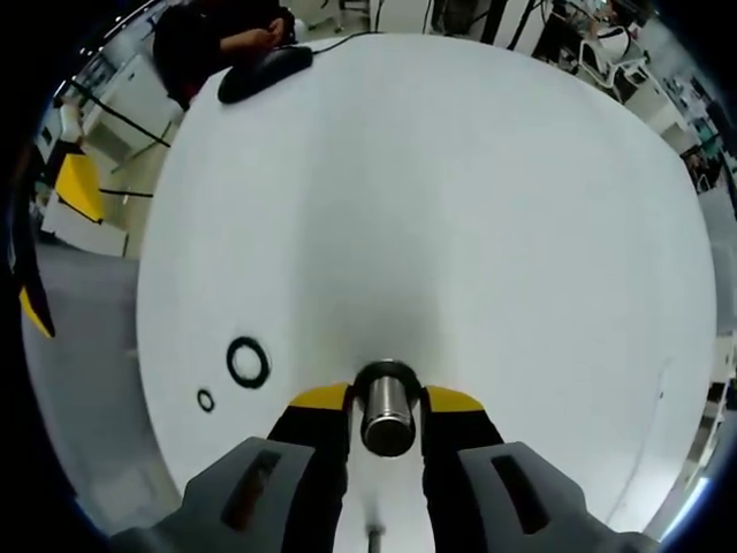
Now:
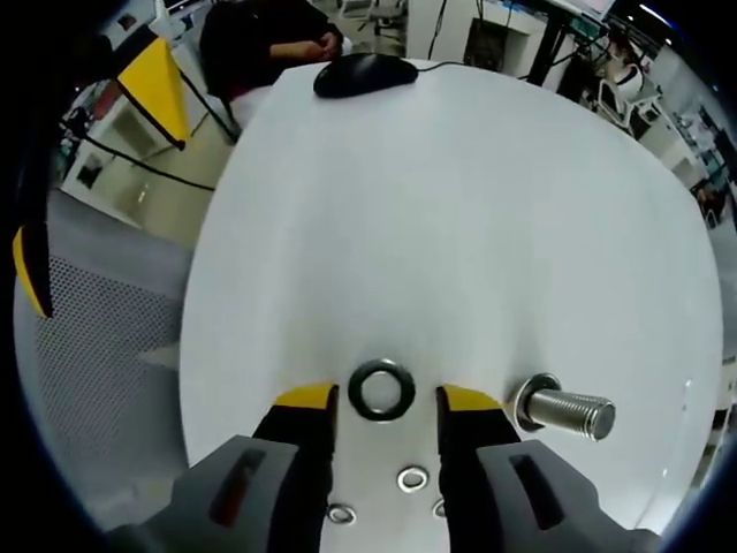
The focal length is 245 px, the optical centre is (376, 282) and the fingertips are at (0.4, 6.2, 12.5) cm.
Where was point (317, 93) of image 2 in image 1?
[221, 100]
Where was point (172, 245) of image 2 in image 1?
[128, 263]
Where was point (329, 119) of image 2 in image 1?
[233, 122]
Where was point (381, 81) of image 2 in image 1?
[280, 72]
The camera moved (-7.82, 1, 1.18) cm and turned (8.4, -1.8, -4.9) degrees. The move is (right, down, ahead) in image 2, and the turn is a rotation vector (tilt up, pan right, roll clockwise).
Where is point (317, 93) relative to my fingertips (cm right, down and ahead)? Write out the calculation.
Match in image 1: (221, 100)
Lens distortion: too large to triangulate
Depth ≈ 18.3 cm
Right of the camera ≈ -5.9 cm
Down from the camera ≈ -18.5 cm
Offset = (right, down, depth) - fingertips = (-5.9, -18.5, 18.3) - (0.4, 6.2, 12.5) = (-6.3, -24.7, 5.8) cm
Between the fingers? no
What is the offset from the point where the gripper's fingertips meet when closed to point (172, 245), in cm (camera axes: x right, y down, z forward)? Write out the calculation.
Match in image 1: (128, 263)
Lens distortion: too large to triangulate
Depth ≈ 13.7 cm
Right of the camera ≈ -15.7 cm
Down from the camera ≈ -2.8 cm
Offset = (right, down, depth) - fingertips = (-15.7, -2.8, 13.7) - (0.4, 6.2, 12.5) = (-16.1, -9.0, 1.2) cm
Between the fingers? no
